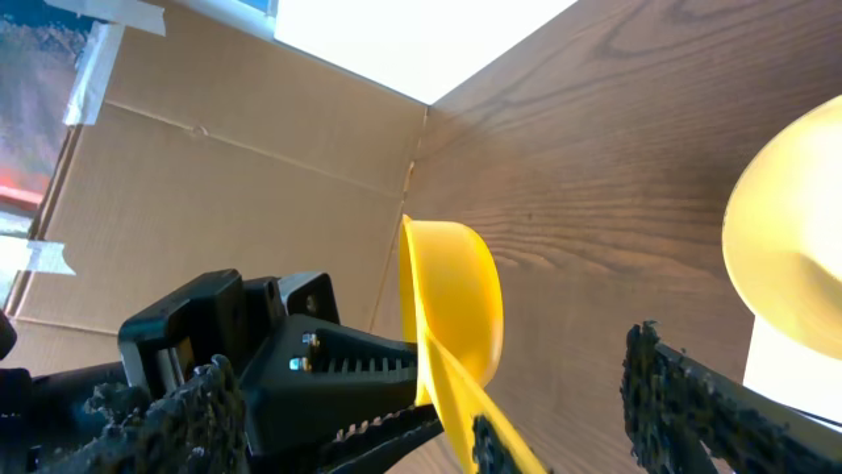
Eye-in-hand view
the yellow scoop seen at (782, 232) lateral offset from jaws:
right: 7in
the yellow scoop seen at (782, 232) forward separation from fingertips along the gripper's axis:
5in
